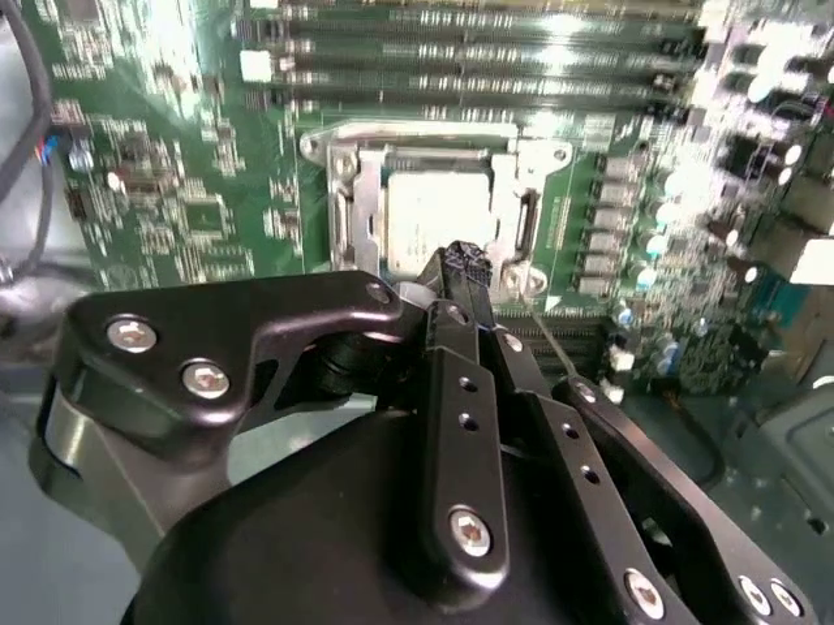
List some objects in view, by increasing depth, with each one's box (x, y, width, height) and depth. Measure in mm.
- gray cable: [0, 164, 55, 125], 165 mm
- gray cable: [0, 0, 52, 203], 170 mm
- black memory slot: [261, 29, 430, 33], 175 mm
- black memory slot: [249, 86, 430, 27], 182 mm
- black memory slot: [272, 69, 403, 38], 183 mm
- green motherboard: [25, 0, 805, 393], 193 mm

